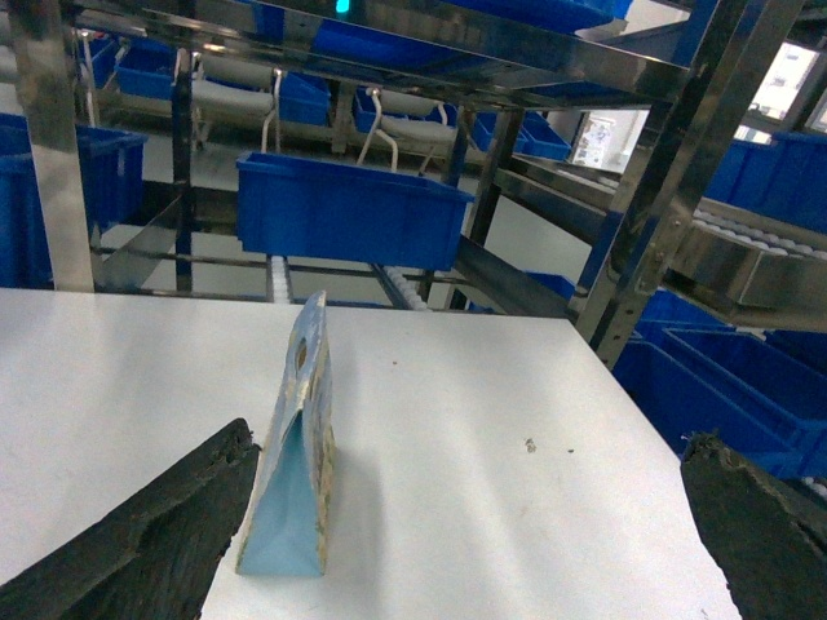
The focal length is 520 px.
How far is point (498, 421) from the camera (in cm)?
53.2
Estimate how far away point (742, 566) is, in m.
0.084
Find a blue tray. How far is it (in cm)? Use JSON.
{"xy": [303, 207], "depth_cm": 100.4}
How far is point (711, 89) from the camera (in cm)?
60.3
